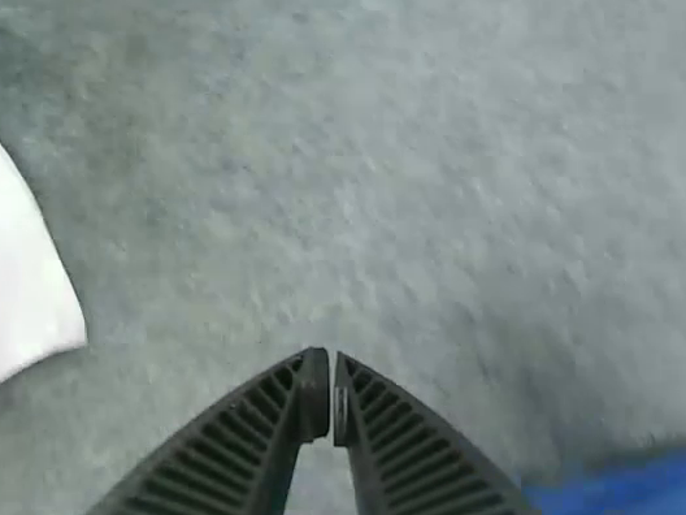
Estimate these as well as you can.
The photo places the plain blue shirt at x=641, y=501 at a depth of 24.2 cm.
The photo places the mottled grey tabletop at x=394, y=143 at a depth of 30.1 cm.
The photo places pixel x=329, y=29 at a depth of 30.3 cm.
